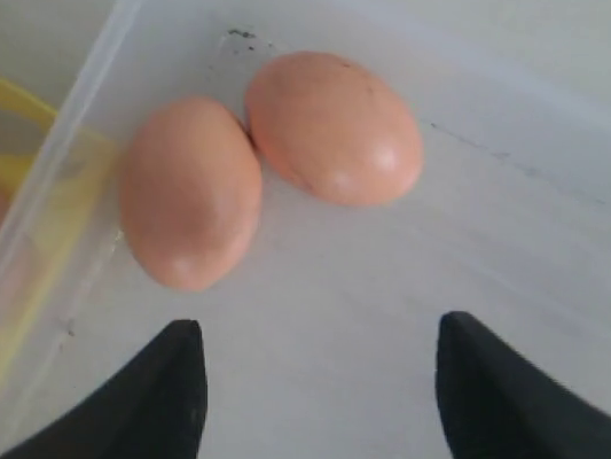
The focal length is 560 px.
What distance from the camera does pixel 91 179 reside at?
206mm

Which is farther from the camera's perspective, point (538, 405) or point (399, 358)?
point (399, 358)

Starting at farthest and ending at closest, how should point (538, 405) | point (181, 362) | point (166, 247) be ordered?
point (166, 247) → point (181, 362) → point (538, 405)

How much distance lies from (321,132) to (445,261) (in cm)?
7.1

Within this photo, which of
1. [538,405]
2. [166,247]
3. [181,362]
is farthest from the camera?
[166,247]

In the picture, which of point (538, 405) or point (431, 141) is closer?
point (538, 405)

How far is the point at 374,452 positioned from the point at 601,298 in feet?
0.31

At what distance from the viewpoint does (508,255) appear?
0.654 feet

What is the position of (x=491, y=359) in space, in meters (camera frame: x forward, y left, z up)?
(0.095, -0.031, -0.021)

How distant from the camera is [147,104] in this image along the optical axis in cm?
20.7

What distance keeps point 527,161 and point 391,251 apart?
0.191 feet

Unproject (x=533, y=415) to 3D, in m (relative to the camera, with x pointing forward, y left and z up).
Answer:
(0.079, -0.031, -0.025)

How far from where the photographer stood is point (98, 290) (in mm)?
207

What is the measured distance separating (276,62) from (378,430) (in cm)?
12.8

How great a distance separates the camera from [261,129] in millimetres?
173

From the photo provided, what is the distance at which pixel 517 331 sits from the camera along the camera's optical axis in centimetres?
19.8

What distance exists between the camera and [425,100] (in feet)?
0.66

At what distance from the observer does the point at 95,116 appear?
0.21 meters

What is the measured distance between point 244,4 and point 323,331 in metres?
0.12

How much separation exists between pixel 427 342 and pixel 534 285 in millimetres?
43

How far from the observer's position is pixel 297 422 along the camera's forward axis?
20.2cm

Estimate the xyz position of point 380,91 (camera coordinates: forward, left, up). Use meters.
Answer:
(0.162, -0.022, 0.040)

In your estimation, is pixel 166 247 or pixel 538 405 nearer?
pixel 538 405
